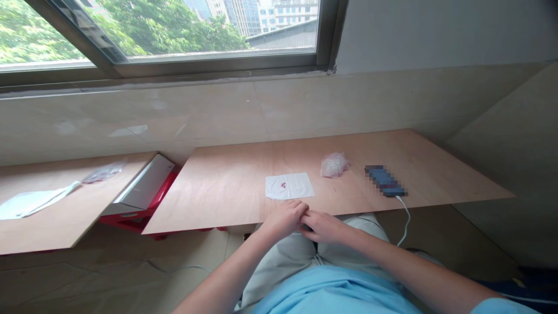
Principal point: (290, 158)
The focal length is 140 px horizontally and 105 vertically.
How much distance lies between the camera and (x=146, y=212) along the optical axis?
0.680 m

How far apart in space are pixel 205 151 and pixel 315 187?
0.603 meters

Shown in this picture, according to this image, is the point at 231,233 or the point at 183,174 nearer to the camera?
the point at 183,174

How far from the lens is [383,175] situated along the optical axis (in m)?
0.549

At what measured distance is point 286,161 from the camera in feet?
2.147

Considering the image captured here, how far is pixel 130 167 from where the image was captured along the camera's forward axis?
757 mm

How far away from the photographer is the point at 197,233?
976 millimetres

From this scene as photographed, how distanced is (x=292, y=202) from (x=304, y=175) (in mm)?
200

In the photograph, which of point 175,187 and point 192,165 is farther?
point 192,165

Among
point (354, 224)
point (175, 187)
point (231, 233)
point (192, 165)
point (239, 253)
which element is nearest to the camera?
point (239, 253)

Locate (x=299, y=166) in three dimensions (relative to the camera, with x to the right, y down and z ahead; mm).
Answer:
(38, 46, 620)

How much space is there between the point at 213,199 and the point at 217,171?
0.550 ft

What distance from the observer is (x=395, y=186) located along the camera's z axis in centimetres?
50.7

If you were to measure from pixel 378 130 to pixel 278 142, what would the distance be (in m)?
0.536

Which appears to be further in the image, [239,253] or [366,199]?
[366,199]

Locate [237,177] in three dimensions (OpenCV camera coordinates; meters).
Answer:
(-0.225, 0.102, 0.597)

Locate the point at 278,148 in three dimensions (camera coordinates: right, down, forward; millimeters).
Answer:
(-66, -69, 724)

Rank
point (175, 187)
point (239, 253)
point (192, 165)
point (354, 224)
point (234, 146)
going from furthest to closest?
point (234, 146) > point (192, 165) > point (175, 187) > point (354, 224) > point (239, 253)

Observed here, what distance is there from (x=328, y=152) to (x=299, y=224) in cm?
42.7

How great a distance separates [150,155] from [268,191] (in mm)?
714

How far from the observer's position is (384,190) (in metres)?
0.496

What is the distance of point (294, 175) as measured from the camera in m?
0.585

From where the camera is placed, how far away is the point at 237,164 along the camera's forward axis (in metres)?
0.655
